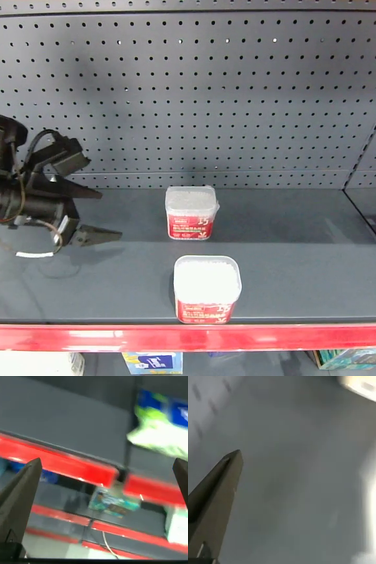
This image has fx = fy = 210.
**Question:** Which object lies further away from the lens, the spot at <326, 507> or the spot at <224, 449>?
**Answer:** spot at <224, 449>

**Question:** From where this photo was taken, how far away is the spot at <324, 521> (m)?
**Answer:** 0.188

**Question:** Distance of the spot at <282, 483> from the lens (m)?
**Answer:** 0.208

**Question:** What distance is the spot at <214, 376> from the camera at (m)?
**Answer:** 0.205

